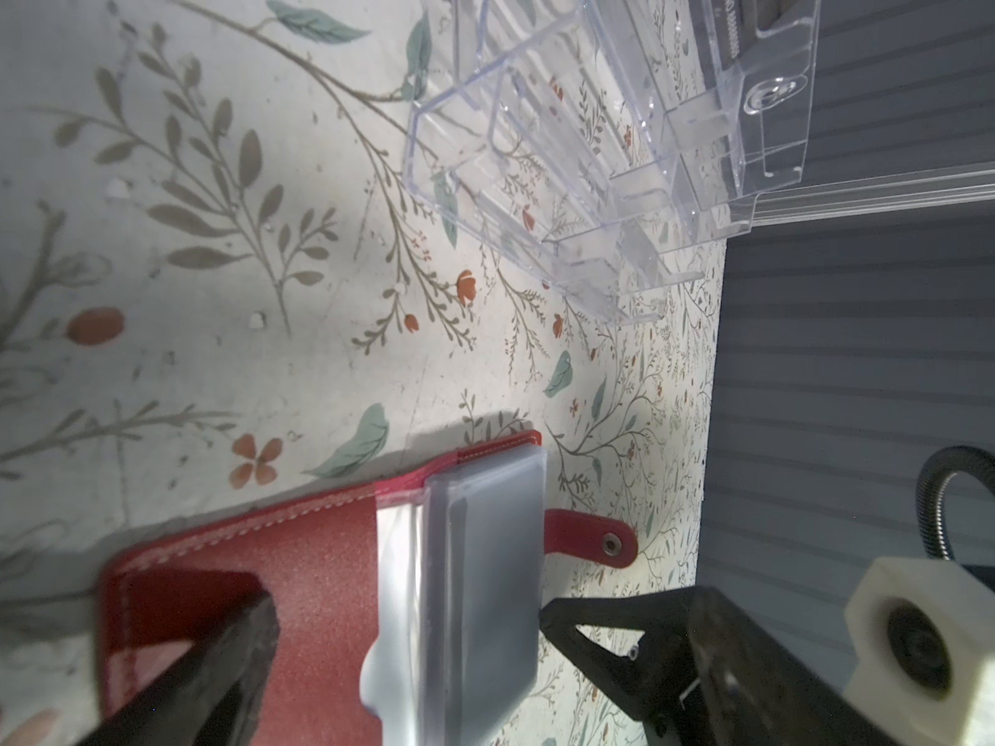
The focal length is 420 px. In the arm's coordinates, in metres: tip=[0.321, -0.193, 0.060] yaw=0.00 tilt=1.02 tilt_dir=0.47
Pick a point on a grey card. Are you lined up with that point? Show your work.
Grey card: at (484, 582)
Where the gripper would land if lowered straight down: (359, 556)
Error right in the picture ≈ 0.035 m
Error up in the picture ≈ -0.018 m
Picture right, in the arm's axes = (cos(yaw), sin(yaw)) = (cos(0.00), sin(0.00)) = (1.000, 0.000)
Picture up, in the arm's axes = (-sin(yaw), cos(yaw)) = (0.000, 1.000)
Move = error right × picture right + error up × picture up = 0.035 × (1.000, 0.000) + (-0.018) × (0.000, 1.000) = (0.035, -0.018) m
New position = tip + move = (0.321, -0.193) + (0.035, -0.018) = (0.356, -0.211) m
Length of the move = √(0.035² + (-0.018)²) = 0.039 m
Lined up (within 0.02 m)? 0.039 ≥ 0.02, so no
